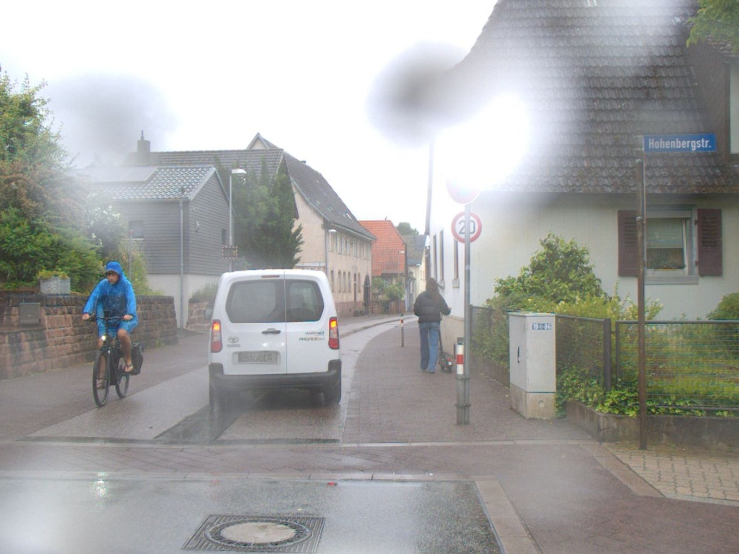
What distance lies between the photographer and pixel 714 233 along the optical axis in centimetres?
1761

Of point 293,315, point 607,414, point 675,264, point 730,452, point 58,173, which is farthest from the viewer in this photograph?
point 58,173

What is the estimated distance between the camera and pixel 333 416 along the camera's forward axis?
1098cm

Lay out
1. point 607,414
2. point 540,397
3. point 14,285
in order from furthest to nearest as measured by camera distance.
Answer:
point 14,285
point 540,397
point 607,414

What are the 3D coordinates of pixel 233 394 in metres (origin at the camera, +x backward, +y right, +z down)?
(-11.06, -1.72, 1.41)

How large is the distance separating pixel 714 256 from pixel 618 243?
1896mm

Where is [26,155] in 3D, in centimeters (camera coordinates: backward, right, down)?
(-2506, -988, -333)

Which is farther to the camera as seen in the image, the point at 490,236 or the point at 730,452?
the point at 490,236

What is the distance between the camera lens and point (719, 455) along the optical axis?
7.46 metres

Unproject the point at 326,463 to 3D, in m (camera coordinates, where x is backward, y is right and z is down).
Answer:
(-11.00, -0.54, 2.23)

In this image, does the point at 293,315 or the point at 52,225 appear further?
the point at 52,225

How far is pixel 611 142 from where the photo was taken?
1857 cm

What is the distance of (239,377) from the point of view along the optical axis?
1095 centimetres

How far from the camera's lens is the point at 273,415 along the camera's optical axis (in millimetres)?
10971

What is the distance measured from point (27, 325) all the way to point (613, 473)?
1329cm

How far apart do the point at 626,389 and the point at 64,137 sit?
22564mm

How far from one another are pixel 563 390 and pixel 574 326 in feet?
2.30

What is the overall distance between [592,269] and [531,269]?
1.12 m

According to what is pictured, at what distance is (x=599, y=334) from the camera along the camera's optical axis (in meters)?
9.34

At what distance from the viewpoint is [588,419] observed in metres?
9.01

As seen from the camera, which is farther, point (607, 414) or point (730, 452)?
point (607, 414)

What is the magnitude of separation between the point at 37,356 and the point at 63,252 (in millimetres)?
4907

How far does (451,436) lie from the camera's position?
8.21 meters
